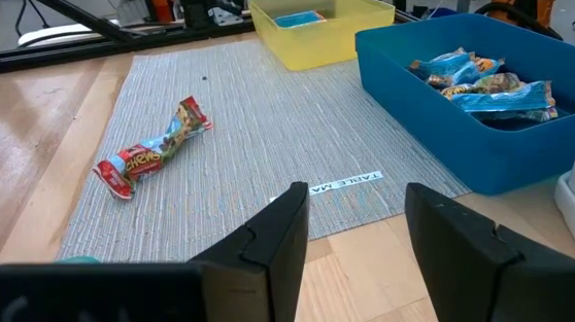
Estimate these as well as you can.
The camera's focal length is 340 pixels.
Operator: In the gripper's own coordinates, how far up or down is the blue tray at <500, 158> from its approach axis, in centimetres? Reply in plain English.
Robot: The gripper should go 4.2 cm down.
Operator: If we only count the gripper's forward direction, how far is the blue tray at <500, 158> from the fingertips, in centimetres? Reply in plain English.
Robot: 12.4 cm forward.
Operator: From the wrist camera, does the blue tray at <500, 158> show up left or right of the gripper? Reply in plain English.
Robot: The answer is right.
